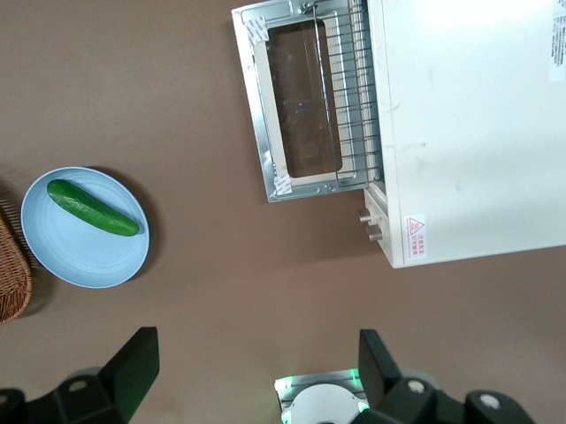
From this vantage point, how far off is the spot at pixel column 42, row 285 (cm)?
65.6 cm, roughly.

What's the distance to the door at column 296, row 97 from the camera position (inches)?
Depth: 21.6 in.

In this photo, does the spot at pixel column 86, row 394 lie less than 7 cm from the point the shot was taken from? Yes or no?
No.

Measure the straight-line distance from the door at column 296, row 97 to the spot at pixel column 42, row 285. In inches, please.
They're about 23.7 in apart.

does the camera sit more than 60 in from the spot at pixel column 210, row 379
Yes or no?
No.

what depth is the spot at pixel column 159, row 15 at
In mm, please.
Close to 516 mm.

